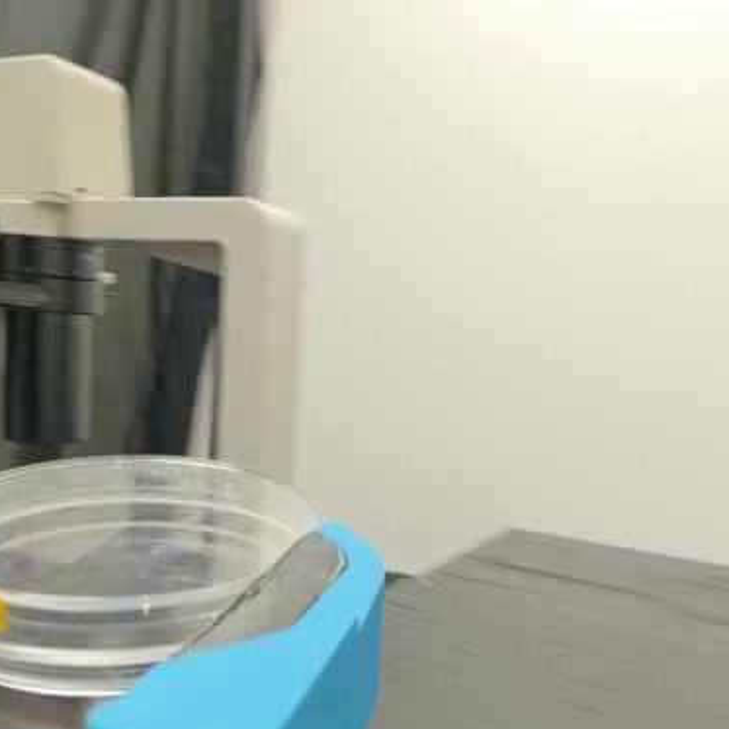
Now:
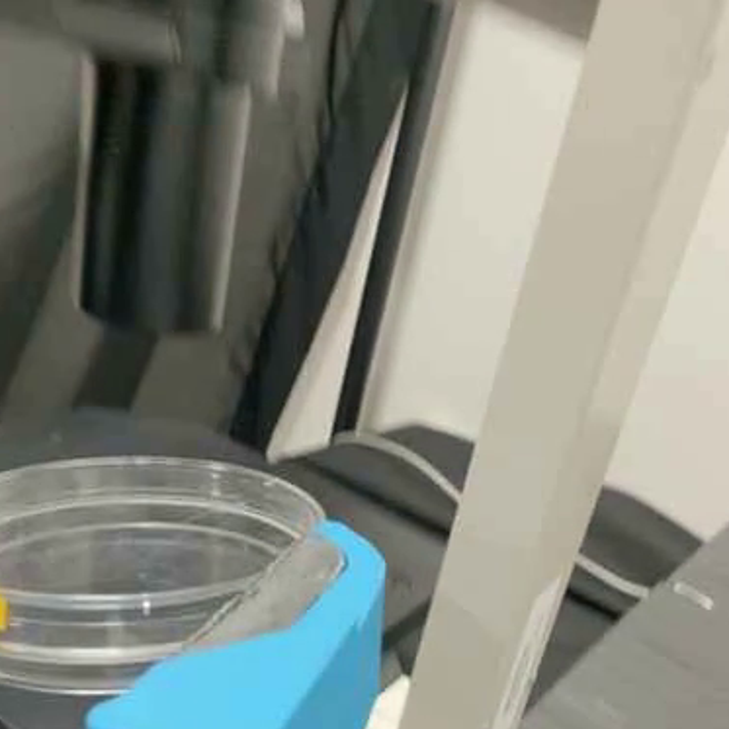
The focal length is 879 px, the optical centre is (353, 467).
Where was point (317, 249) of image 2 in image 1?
[164, 440]
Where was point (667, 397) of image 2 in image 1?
[450, 498]
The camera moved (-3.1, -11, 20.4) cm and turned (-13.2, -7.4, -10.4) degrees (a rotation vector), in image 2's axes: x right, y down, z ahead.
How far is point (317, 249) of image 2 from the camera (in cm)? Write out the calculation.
Same point in image 1: (164, 440)
Lens distortion: small
Without the rotation = (164, 440) rotated by (13.2, 7.4, 10.4) degrees = (302, 211)
Disparity in y = 211 - 249 = -38 px
Pixels from centre = 211 - 467 = -256 px
Depth = (focal length * move down - pixels from centre * move ahead) / disparity = (879 * (-11) - (-256) * 20.4) / (-38) = (-9669 - (-5222.4)) / (-38) = -4446.6 / (-38) = 117.0 cm
